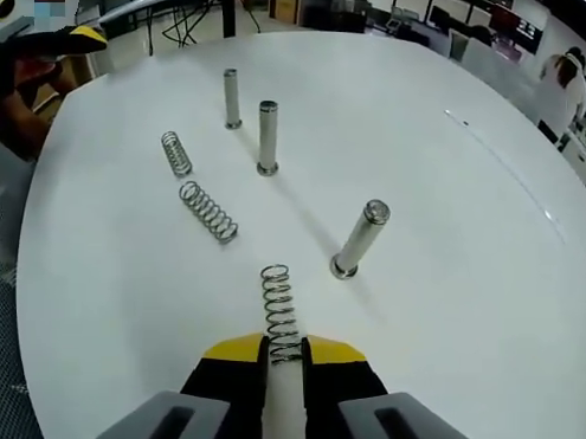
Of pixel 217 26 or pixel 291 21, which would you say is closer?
pixel 217 26

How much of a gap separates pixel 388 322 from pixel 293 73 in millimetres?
339

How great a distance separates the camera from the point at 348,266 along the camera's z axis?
0.461 ft

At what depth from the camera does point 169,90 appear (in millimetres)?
280

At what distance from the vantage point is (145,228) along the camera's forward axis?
153 millimetres

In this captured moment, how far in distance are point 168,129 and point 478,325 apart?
323 millimetres

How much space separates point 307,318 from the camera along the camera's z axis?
130mm

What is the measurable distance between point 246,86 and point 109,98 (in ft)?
0.729

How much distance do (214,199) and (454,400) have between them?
0.704 ft

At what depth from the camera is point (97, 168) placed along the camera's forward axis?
18.6 centimetres

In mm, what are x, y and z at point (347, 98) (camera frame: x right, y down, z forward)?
(71, -154, 289)

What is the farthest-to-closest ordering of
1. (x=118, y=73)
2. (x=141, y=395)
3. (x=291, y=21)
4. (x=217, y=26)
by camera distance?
1. (x=291, y=21)
2. (x=217, y=26)
3. (x=118, y=73)
4. (x=141, y=395)

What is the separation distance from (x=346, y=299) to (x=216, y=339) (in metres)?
0.077

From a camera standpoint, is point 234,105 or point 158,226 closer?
point 158,226

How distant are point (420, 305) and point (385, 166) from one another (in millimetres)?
127

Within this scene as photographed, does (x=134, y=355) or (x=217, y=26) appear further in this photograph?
(x=217, y=26)

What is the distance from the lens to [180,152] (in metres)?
0.195

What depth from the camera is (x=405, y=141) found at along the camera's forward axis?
9.65 inches

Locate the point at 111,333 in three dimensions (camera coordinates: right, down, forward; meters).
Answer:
(-0.107, 0.067, 0.109)

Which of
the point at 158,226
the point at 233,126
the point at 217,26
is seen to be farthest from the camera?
the point at 217,26

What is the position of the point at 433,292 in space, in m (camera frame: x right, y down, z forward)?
(0.095, 0.048, 0.145)

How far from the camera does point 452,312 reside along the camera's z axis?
13.6 cm

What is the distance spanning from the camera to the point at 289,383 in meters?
0.108
